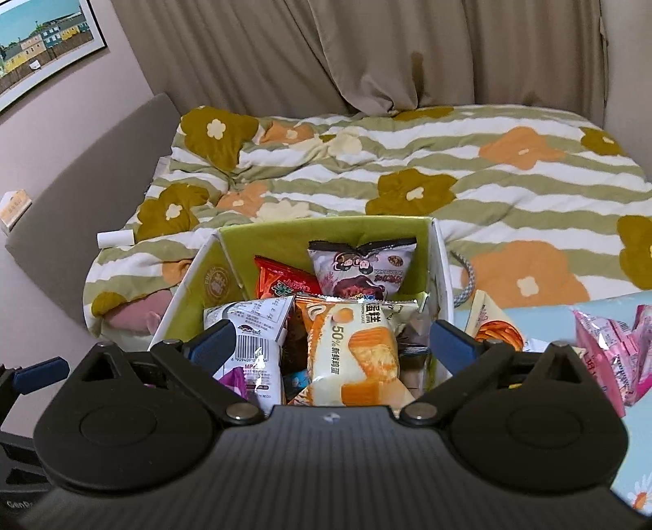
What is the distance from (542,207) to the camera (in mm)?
621

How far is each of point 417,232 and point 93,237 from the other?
1145mm

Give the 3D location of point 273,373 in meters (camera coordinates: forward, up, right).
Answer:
(0.221, -0.094, -0.044)

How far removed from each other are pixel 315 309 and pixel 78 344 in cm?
122.1

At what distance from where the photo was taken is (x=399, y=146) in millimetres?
950

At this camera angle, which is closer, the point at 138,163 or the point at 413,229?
the point at 413,229

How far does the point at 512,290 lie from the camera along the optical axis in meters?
0.51

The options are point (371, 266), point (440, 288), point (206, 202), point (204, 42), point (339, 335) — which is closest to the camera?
point (339, 335)

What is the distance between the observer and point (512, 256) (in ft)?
1.83

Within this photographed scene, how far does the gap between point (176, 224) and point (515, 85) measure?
1430 mm

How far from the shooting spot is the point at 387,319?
218 millimetres

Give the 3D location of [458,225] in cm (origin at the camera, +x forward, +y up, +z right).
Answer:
(63.4, 6.1, 28.6)

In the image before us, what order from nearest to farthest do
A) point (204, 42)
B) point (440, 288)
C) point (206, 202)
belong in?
point (440, 288) < point (206, 202) < point (204, 42)

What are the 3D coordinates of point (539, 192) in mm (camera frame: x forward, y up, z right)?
(649, 158, 552)

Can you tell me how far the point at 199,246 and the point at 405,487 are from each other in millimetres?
834

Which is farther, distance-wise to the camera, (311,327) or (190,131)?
(190,131)

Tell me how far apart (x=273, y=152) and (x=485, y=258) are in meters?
0.77

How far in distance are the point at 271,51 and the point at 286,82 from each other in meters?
0.17

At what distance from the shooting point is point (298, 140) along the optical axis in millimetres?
1087

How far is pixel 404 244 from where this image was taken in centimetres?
28.3

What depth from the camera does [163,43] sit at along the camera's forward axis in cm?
104.5

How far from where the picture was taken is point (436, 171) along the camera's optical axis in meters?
0.80

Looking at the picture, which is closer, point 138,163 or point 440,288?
point 440,288
